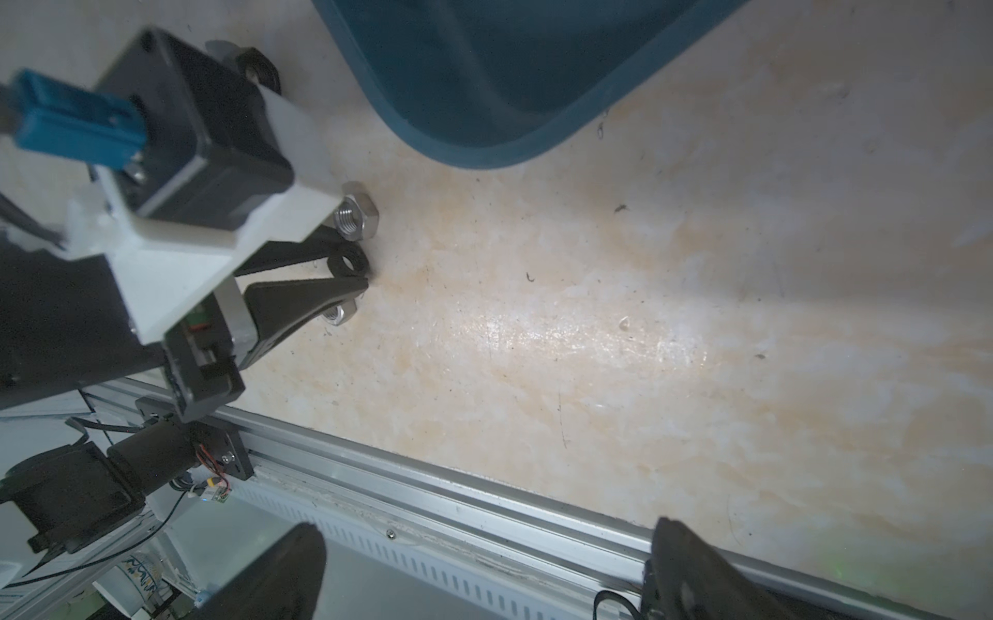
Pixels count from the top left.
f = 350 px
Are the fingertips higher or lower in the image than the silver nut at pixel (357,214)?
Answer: lower
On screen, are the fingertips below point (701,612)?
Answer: no
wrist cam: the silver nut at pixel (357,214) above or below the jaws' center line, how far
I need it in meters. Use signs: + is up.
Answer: 0.054
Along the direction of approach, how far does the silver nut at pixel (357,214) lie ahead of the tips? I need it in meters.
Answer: 0.143
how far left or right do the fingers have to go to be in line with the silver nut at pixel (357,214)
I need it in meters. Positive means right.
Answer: -0.078
